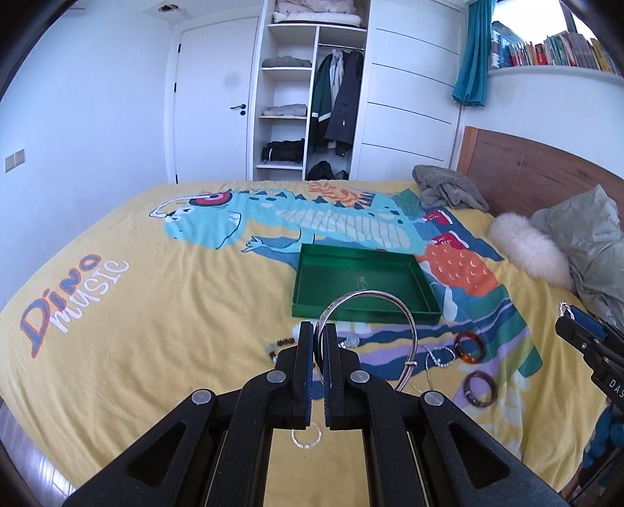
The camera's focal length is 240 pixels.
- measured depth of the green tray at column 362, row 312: 432 mm
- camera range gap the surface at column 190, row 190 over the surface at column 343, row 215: 187 mm
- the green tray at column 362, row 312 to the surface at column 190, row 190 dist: 1052 mm
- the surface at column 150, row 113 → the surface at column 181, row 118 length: 357 mm
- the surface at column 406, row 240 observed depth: 738 mm
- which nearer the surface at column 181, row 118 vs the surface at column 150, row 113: The surface at column 150, row 113
